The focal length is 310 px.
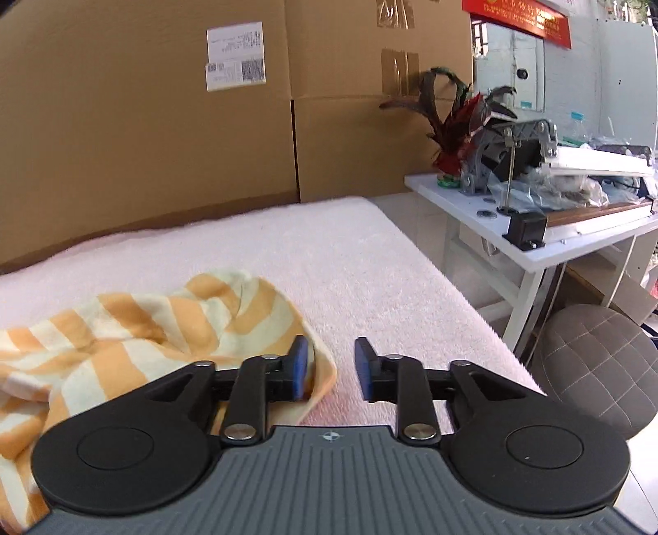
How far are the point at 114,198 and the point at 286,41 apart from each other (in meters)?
0.318

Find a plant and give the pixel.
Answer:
(456, 123)

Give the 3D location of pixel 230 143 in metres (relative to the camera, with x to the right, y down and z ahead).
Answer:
(-0.132, -0.170, 0.355)

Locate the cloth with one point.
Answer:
[135,329]

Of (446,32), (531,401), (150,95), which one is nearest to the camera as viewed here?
(531,401)

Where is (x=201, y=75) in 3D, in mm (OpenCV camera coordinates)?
(-162, -248, 295)

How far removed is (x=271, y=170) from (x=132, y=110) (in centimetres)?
21.7

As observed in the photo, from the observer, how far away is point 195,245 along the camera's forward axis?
13.50 inches

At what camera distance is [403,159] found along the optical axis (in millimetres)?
433

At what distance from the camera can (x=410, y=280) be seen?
241 mm

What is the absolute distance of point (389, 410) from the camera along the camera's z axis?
0.141m

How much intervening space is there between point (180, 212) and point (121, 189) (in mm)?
99

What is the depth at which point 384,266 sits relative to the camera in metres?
0.263

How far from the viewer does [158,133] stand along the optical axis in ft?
1.047

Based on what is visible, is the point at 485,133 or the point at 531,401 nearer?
the point at 531,401

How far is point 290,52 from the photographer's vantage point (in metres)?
0.307

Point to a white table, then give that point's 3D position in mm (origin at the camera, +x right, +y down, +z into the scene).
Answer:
(536,259), at (186, -14, 233)

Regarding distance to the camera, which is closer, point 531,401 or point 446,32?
point 531,401

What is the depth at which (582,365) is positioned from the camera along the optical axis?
346 mm

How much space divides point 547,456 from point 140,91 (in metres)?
0.465

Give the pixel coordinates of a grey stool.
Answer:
(596, 366)
